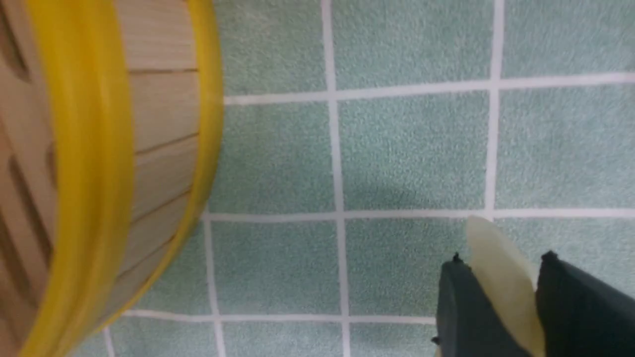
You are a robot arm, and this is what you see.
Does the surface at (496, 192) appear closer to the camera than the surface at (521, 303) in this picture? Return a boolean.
False
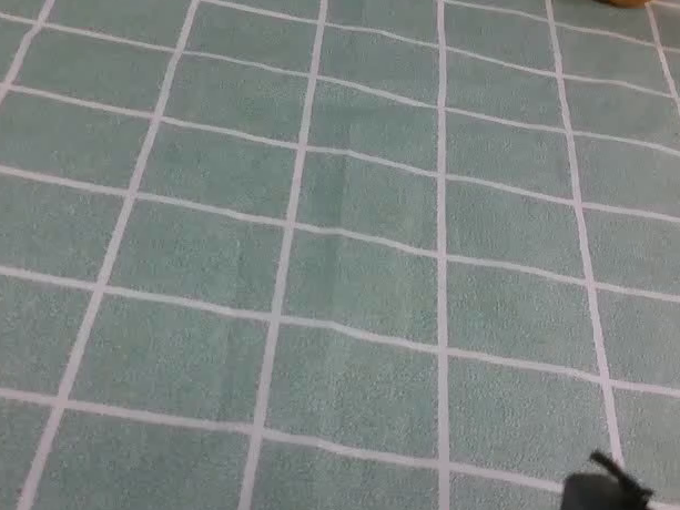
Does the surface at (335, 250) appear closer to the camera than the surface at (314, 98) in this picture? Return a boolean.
True
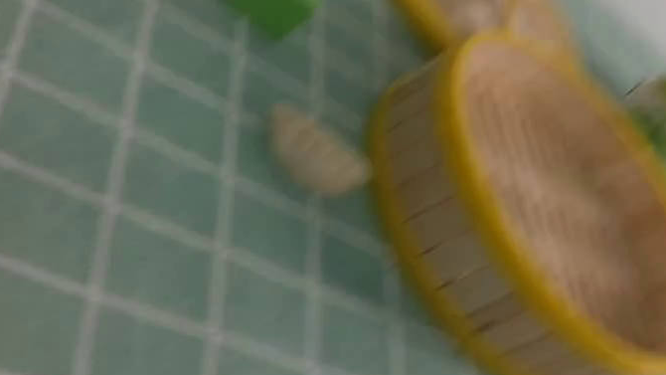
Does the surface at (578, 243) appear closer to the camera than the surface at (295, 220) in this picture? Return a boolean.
False
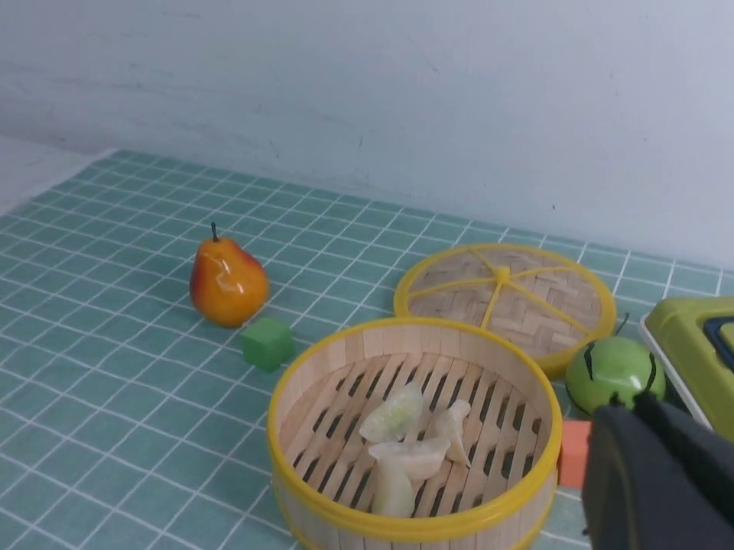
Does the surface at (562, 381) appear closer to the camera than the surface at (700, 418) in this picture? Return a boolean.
False
